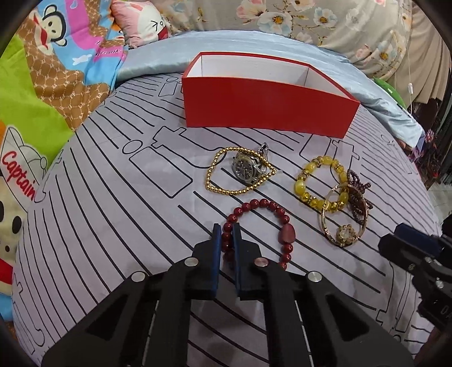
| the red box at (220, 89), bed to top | 6.5 cm |
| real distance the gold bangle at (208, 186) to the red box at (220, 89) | 10.2 cm |
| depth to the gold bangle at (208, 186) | 14.9 cm |
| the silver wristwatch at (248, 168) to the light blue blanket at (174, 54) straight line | 43.2 cm |
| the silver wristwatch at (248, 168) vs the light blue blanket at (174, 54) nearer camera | the silver wristwatch |
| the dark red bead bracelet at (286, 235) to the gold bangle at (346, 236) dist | 5.9 cm |
